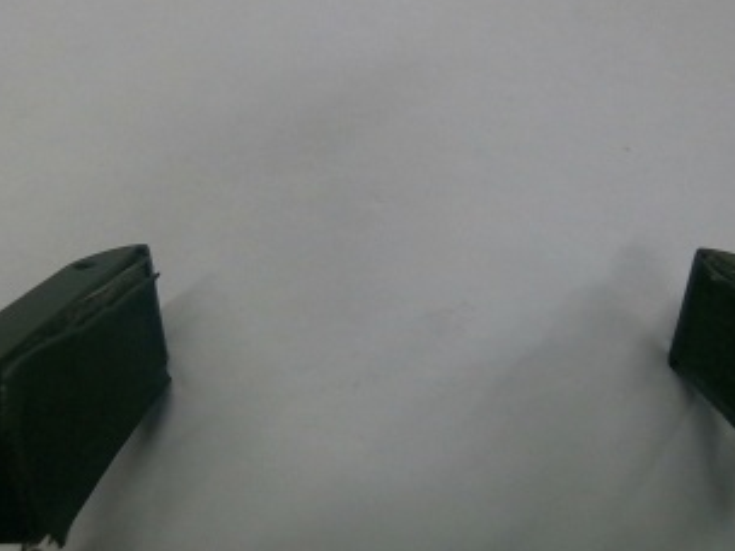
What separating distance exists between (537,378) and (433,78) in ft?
0.27

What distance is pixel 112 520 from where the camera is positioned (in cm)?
11.4

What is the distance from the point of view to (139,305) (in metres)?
0.09

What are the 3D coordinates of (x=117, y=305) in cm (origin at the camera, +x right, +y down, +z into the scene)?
(-3.8, 0.5, 8.1)

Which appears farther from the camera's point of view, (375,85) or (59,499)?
(375,85)

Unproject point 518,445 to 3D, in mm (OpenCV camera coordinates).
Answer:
(34, 38, 116)

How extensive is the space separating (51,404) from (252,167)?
8.0 cm

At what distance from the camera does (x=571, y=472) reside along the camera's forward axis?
0.376 ft

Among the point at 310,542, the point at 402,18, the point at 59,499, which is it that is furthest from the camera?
the point at 402,18

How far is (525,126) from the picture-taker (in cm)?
13.8

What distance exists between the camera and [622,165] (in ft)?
0.44

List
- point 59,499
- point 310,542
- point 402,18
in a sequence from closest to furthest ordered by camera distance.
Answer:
1. point 59,499
2. point 310,542
3. point 402,18

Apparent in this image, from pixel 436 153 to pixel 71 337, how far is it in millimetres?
95

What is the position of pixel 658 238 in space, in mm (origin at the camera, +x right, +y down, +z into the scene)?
(73, -9, 129)

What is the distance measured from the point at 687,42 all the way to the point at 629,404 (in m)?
0.10

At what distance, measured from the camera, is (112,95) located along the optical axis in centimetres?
14.1

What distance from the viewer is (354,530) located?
11.2cm

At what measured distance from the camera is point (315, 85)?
5.56 inches

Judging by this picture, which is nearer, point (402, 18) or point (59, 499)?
point (59, 499)

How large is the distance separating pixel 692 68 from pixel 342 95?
0.321 feet

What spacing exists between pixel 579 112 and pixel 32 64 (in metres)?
0.15

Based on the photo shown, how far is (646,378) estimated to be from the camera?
12.0 centimetres
